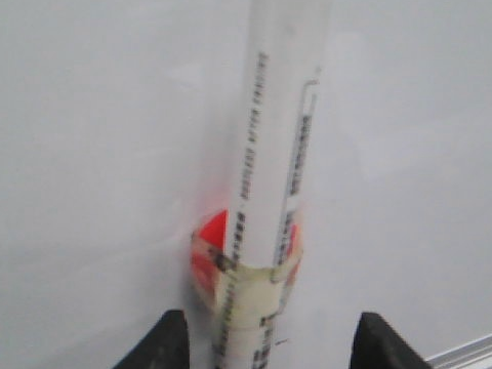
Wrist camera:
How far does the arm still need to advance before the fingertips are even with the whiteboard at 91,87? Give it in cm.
Roughly 1.7 centimeters ahead of the tips.
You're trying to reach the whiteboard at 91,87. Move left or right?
For the whiteboard at 91,87, it's left.
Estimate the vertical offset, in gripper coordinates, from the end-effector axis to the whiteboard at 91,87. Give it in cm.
Go 5.6 centimeters up.
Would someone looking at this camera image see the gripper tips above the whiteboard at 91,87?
No.
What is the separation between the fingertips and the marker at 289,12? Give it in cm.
7.2 centimeters from the fingertips.
